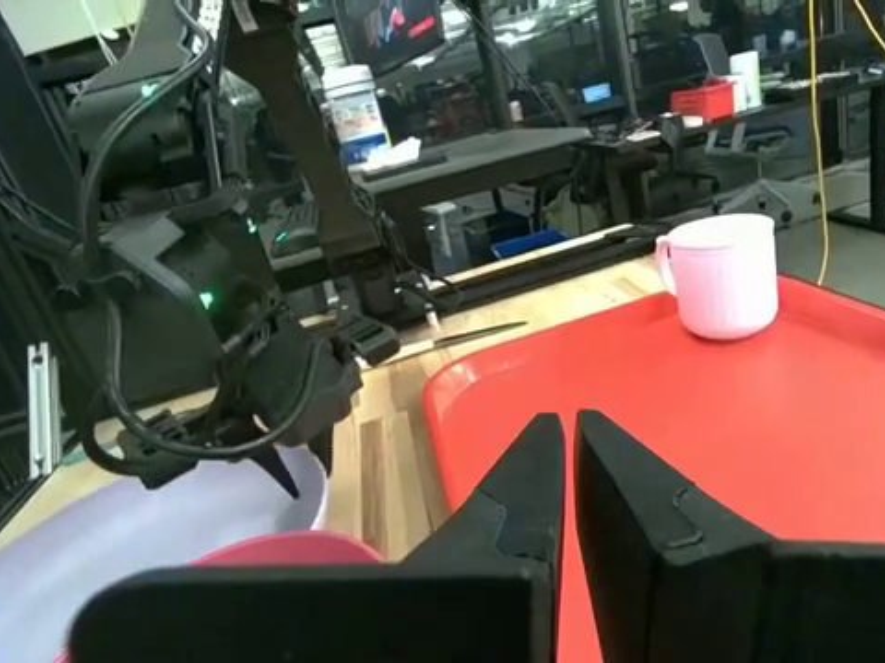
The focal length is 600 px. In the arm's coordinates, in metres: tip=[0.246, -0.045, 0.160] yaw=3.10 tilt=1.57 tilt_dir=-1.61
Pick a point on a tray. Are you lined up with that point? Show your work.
Tray: pixel (867, 430)
Going straight down, the gripper lands: below the image
Gap right in the image ≈ 0.173 m
Gap up in the image ≈ 0.227 m
Image right, in the arm's axes = (cos(yaw), sin(yaw)) = (cos(3.10), sin(3.10)) = (-0.999, 0.042)
Image up, in the arm's axes = (-sin(yaw), cos(yaw)) = (-0.042, -0.999)
Move = gap right × image right + gap up × image up = 0.173 × (-0.999, 0.042) + 0.227 × (-0.042, -0.999) = (-0.182, -0.220) m
Target = tip + move = (0.246, -0.045) + (-0.182, -0.220) = (0.064, -0.265) m
Length of the move = √((-0.182)² + (-0.220)²) = 0.286 m
Lined up (within 0.02 m)? 0.286 ≥ 0.02, so no
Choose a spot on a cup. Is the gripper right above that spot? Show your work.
Cup: pixel (714, 255)
Going straight down, the gripper lands: below the image
Gap right in the image ≈ 0.135 m
Gap up in the image ≈ 0.375 m
Image right, in the arm's axes = (cos(yaw), sin(yaw)) = (cos(3.10), sin(3.10)) = (-0.999, 0.042)
Image up, in the arm's axes = (-sin(yaw), cos(yaw)) = (-0.042, -0.999)
Move = gap right × image right + gap up × image up = 0.135 × (-0.999, 0.042) + 0.375 × (-0.042, -0.999) = (-0.151, -0.369) m
Target = tip + move = (0.246, -0.045) + (-0.151, -0.369) = (0.095, -0.414) m
Length of the move = √((-0.151)² + (-0.369)²) = 0.399 m
Lined up (within 0.02 m)? 0.399 ≥ 0.02, so no
